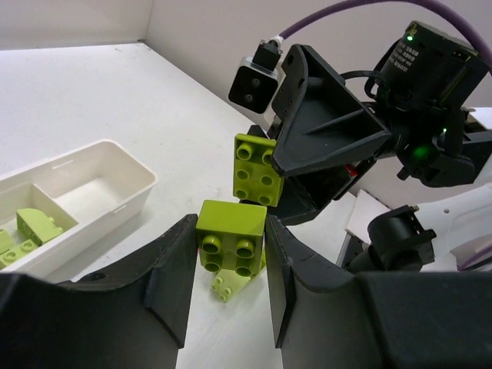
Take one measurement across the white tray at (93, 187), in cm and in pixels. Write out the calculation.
True size ≈ 10.9 cm
Edge pixels: (55, 158), (87, 247)
Size in pixels = √((87 − 55)² + (247 − 158)²) = 95 px
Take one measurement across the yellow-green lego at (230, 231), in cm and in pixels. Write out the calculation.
True size ≈ 3.2 cm
Edge pixels: (226, 269), (233, 203)
Size in pixels = √((233 − 226)² + (269 − 203)²) = 66 px
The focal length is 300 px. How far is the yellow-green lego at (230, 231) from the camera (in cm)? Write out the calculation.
Distance from the camera = focal length × true size ÷ size in pixels = 300 × 3.2 ÷ 66 = 14.5 cm
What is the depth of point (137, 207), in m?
0.390
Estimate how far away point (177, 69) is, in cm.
77.6
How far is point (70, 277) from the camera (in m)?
0.318
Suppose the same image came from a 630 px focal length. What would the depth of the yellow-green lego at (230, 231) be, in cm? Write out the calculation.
Distance from the camera = focal length × true size ÷ size in pixels = 630 × 3.2 ÷ 66 = 30.5 cm
